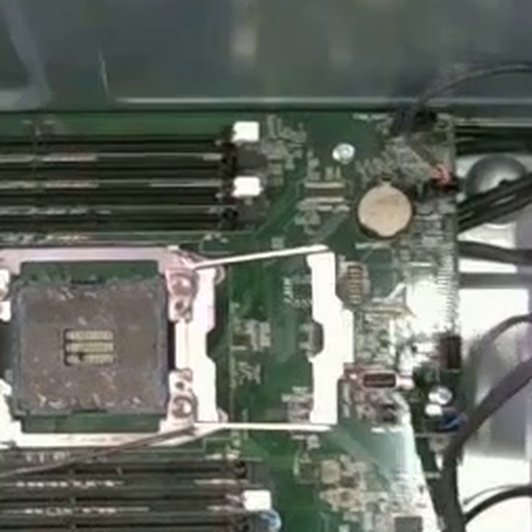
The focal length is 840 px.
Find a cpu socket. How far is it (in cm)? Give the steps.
Position in the image: (91, 331)
Opposite edges: (86, 248), (86, 445)
Size in the image = 445 − 248 = 197 px
Real size ≈ 7.5 cm
Distance from the camera = focal length × real size ÷ size in the image = 840 × 7.5 ÷ 197 = 32.0 cm
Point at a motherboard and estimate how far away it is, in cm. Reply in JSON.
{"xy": [49, 361], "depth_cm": 31.5}
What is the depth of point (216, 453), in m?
0.32
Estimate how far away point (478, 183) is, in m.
0.34
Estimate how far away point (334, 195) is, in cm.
32.2
